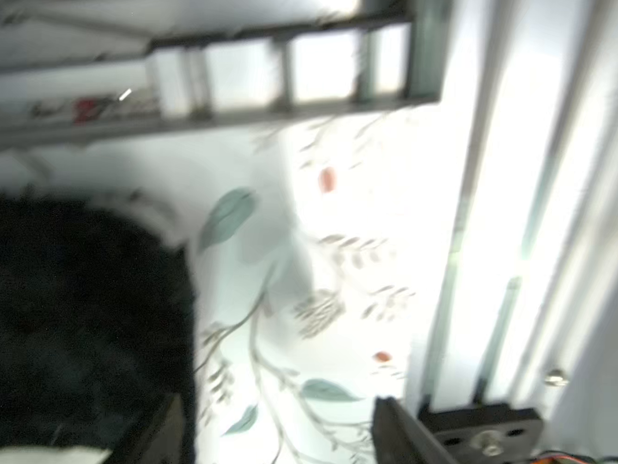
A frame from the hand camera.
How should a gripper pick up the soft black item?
Pinch a fold or edge and lift gently.
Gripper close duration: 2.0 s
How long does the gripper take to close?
2.0 s
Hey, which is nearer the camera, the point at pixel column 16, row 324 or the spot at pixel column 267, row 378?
The point at pixel column 16, row 324.
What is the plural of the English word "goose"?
Geese
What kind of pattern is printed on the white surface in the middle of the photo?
Leafy branches with small reddish spots.
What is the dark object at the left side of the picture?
It is a black, soft-looking item, possibly a piece of cloth.
